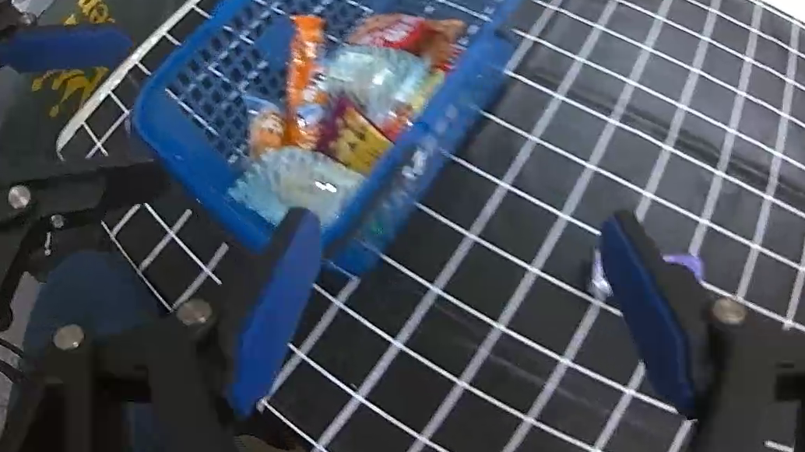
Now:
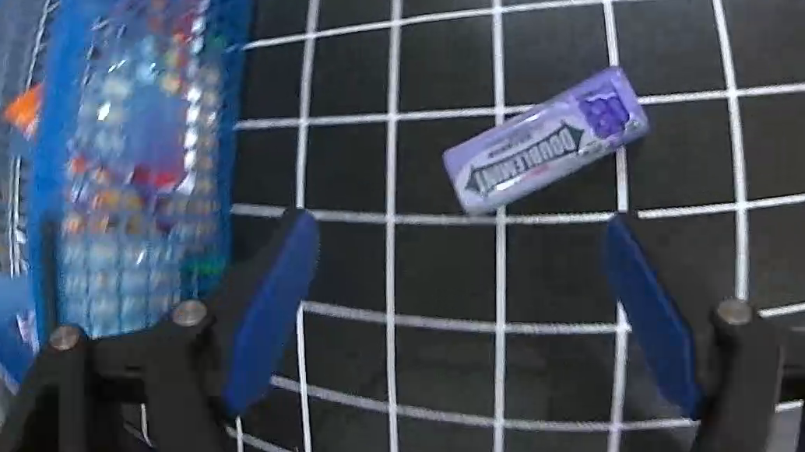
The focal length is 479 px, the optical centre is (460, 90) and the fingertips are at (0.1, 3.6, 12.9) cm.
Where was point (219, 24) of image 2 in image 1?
[467, 84]
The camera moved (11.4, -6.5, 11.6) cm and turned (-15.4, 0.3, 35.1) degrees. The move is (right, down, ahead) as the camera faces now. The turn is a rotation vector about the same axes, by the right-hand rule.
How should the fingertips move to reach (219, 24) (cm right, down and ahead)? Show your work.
Match in image 1: (467, 84)
Lens distortion: too large to triangulate
Depth ≈ 24.3 cm
Right of the camera ≈ -13.5 cm
Down from the camera ≈ -3.7 cm
From the fingertips = (right, down, depth) − fingertips = (-13.5, -3.7, 24.3) − (0.1, 3.6, 12.9) = (-13.6, -7.3, 11.4) cm
Between the fingers? no
